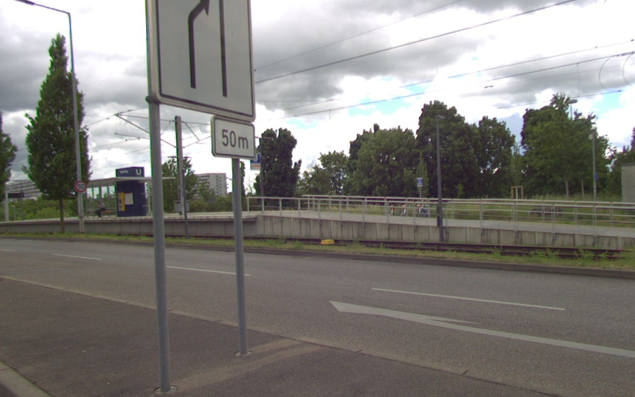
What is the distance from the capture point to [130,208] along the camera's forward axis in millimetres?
34680

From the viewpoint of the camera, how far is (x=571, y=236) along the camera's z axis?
15.3 meters

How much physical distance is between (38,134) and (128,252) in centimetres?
1340

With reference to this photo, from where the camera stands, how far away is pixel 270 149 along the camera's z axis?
57831mm

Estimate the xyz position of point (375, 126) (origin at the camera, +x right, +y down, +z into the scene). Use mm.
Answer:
(6386, -7562, 51204)

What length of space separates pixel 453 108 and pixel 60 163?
113ft

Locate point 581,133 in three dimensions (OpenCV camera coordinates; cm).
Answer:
(1901, -453, 3376)

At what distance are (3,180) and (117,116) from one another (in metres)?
11.0

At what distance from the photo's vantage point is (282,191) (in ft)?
190

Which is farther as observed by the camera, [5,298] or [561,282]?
[561,282]

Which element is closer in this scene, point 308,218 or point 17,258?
point 17,258

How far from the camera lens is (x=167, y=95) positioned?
342 centimetres

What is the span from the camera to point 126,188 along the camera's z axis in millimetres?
34967

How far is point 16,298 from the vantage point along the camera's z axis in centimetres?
725

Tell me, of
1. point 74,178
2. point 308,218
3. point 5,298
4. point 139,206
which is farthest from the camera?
point 139,206

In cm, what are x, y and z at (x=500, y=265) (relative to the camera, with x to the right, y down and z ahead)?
(390, 139, 1001)

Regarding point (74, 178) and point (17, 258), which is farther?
point (74, 178)

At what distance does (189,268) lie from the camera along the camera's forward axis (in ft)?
37.7

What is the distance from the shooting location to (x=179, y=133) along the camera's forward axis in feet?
102

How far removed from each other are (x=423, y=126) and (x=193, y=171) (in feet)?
87.8

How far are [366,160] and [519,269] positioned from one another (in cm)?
3499

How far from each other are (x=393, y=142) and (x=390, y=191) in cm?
502

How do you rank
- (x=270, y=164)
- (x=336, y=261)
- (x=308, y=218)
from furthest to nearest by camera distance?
(x=270, y=164) → (x=308, y=218) → (x=336, y=261)
